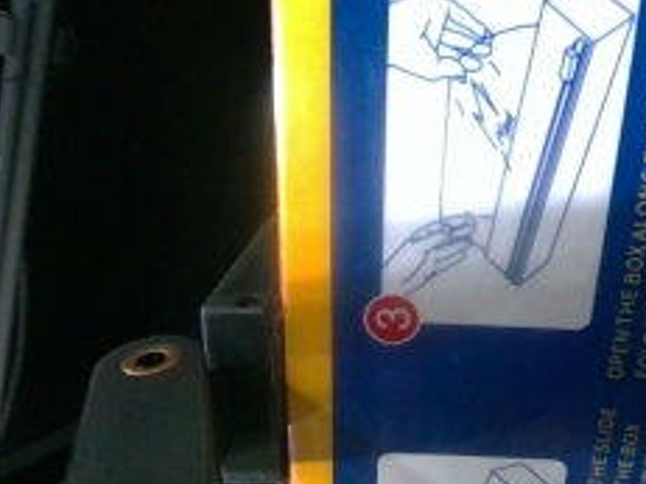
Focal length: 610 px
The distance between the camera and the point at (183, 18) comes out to 83.9 cm.
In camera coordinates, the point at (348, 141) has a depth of 5.2 cm.
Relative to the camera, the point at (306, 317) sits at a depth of 6.0 cm.
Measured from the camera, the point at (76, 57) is 81.2 cm away.
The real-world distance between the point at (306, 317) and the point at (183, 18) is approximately 85.6 cm.
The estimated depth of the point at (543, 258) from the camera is 5.3 cm.
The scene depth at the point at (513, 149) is 5.0 cm.
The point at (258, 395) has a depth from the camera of 6.8 cm.
